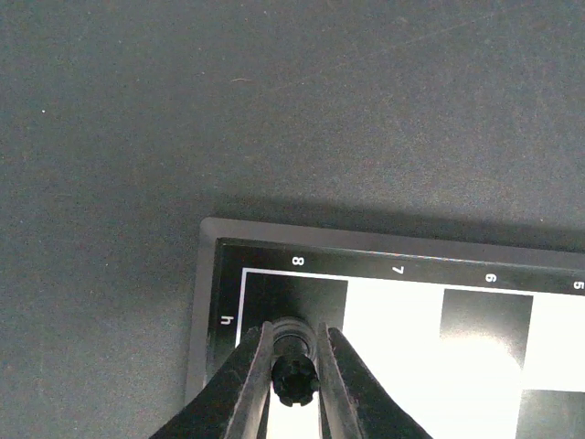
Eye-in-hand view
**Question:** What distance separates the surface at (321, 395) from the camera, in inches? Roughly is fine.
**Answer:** Looks like 3 inches.

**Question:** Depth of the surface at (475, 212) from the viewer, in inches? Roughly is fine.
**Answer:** Roughly 5 inches from the viewpoint.

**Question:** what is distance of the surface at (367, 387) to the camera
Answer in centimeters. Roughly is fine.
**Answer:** Depth: 6 centimeters.

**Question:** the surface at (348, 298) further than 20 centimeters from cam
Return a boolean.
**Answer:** False

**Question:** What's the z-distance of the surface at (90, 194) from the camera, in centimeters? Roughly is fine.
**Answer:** It's roughly 12 centimeters from the lens.

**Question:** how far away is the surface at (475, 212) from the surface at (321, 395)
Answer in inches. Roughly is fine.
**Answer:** Roughly 3 inches.

